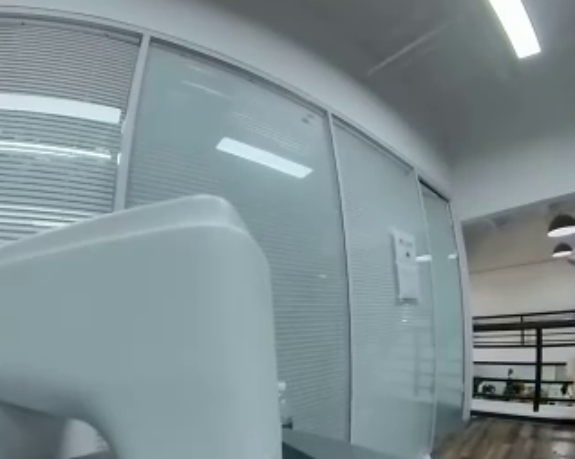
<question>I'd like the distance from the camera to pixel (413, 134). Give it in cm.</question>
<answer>257.4</answer>
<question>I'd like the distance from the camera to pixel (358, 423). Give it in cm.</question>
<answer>121.6</answer>
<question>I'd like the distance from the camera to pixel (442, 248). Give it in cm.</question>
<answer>241.9</answer>
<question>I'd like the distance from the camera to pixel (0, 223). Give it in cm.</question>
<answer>53.3</answer>
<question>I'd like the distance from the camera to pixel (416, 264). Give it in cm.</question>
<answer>195.7</answer>
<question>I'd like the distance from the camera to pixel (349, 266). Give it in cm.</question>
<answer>141.8</answer>
